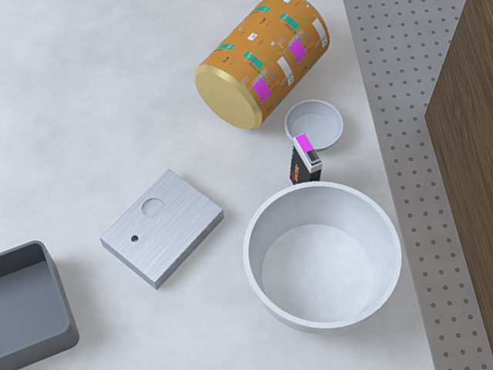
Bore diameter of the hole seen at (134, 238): 6 mm
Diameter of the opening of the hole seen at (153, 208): 19 mm
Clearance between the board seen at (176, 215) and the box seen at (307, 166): 67 mm
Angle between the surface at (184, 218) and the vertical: 90°
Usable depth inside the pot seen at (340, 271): 49 mm
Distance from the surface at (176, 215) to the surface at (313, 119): 156 mm
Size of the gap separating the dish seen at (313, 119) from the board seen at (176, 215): 88 mm
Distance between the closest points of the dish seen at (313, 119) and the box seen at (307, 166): 17 mm
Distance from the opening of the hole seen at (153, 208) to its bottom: 3 mm
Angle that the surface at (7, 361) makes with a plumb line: 0°
